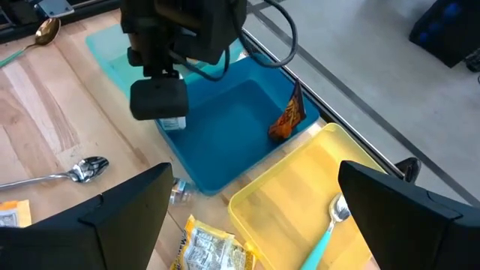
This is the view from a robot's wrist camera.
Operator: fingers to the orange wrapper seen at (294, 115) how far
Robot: The gap between the jaw tips and the orange wrapper seen at (294, 115) is about 325 mm.
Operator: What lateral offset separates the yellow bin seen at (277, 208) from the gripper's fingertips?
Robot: The off-center distance of the yellow bin seen at (277, 208) from the gripper centerline is 56 mm to the right.
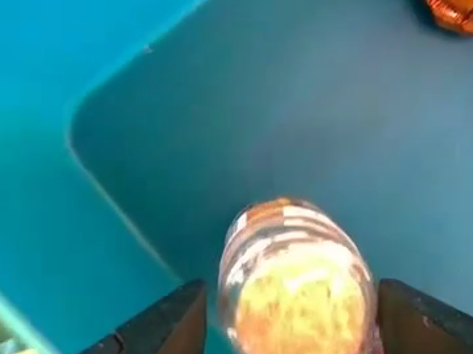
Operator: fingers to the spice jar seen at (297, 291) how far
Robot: The gap between the jaw tips and the spice jar seen at (297, 291) is about 17 mm.
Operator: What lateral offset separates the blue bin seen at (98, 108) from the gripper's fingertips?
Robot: The off-center distance of the blue bin seen at (98, 108) from the gripper centerline is 63 mm to the left.
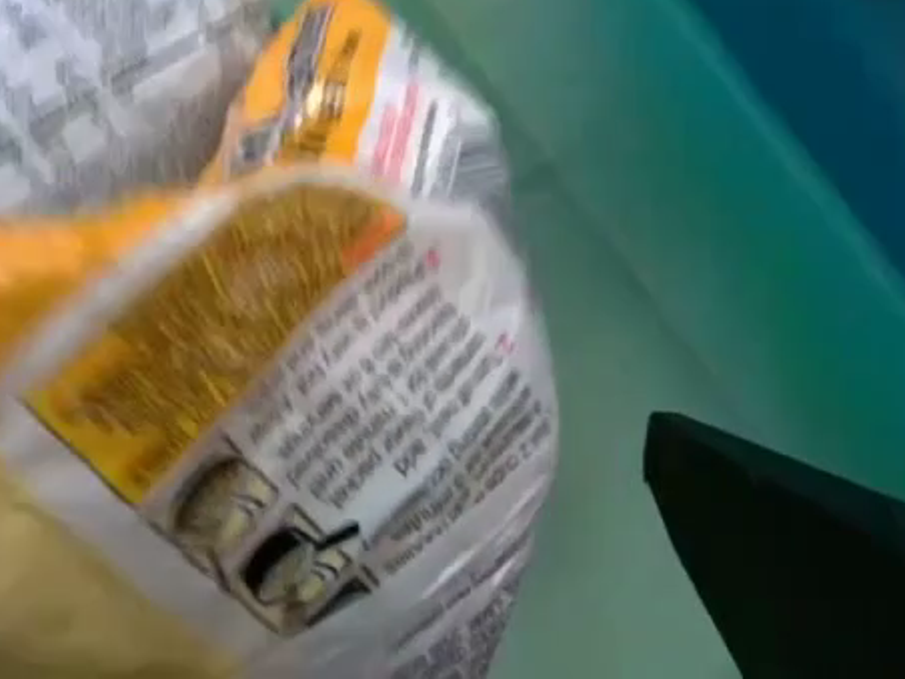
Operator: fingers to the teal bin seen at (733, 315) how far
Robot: The gap between the jaw tips and the teal bin seen at (733, 315) is about 122 mm.
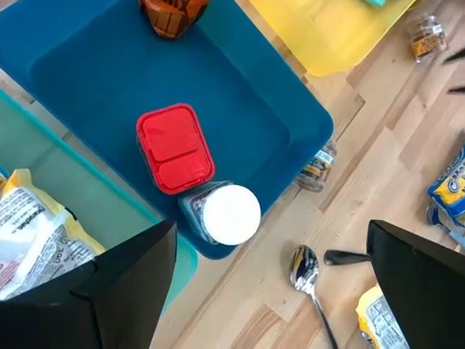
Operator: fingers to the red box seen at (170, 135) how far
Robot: The gap between the jaw tips and the red box seen at (170, 135) is about 161 mm.
